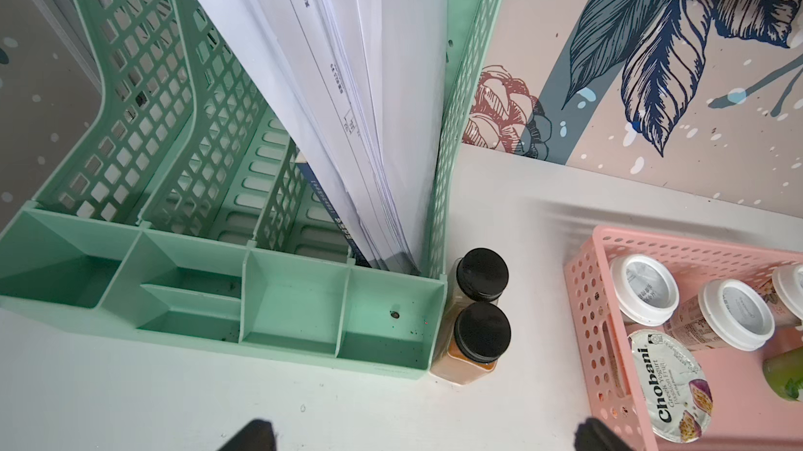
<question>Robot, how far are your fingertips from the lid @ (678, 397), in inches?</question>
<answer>13.0 in</answer>
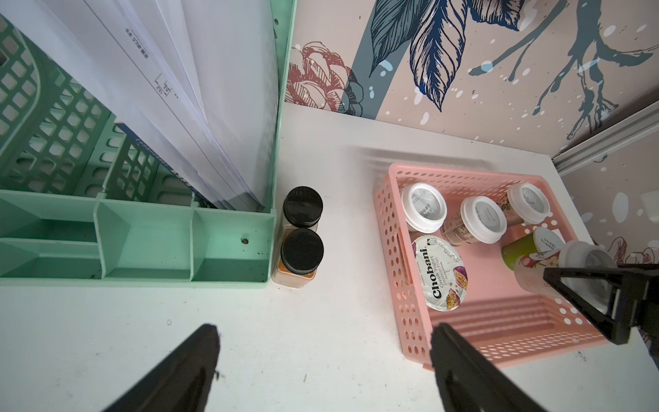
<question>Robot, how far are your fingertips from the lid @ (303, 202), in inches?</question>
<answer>6.6 in</answer>
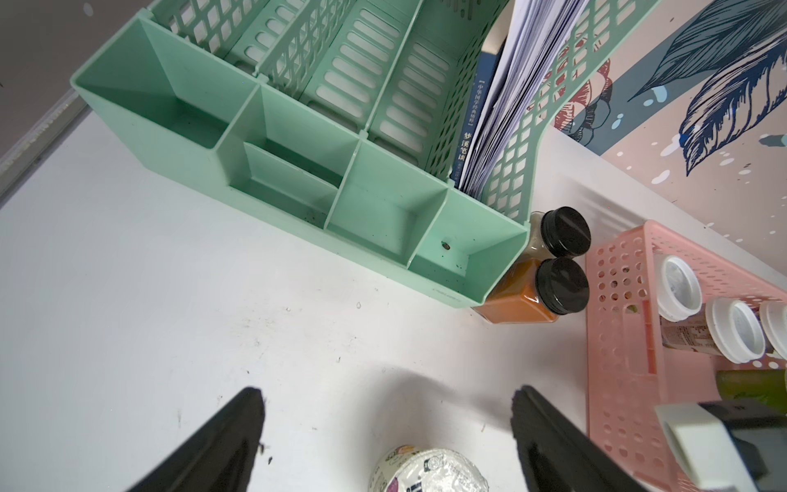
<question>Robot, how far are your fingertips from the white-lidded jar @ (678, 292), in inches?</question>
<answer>15.4 in</answer>
